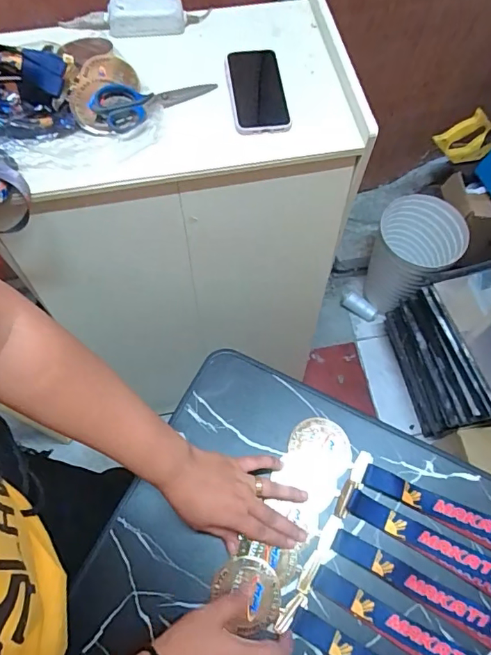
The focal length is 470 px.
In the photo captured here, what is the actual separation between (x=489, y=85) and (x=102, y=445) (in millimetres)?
1317

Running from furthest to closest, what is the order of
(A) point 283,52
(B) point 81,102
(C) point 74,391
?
(A) point 283,52
(B) point 81,102
(C) point 74,391

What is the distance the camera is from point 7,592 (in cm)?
30.5

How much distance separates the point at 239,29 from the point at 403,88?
0.575m

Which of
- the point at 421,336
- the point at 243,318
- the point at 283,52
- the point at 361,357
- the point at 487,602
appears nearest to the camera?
the point at 487,602

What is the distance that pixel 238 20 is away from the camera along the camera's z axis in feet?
2.494

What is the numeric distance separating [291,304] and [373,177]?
2.182 ft

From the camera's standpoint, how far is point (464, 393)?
3.607 feet

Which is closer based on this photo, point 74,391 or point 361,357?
point 74,391

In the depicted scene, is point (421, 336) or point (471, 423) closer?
point (471, 423)

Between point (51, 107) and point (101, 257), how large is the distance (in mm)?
236

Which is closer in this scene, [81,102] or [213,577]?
[213,577]

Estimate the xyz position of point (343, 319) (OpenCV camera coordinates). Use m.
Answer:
(0.302, -0.022, 1.464)

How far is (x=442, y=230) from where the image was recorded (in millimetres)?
1214

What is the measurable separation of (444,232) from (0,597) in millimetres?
1204

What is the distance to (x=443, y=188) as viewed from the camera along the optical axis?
1.318 meters

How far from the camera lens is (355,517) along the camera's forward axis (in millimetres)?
542

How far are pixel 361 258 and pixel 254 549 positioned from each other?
1.090 meters

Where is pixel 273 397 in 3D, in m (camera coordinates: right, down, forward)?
(0.036, 0.090, 0.606)

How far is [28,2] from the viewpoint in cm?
87.0

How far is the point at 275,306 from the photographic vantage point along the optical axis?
1.010m

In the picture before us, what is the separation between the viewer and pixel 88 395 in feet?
1.325

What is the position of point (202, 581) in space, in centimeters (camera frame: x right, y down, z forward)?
(-4.8, 28.1, 51.8)
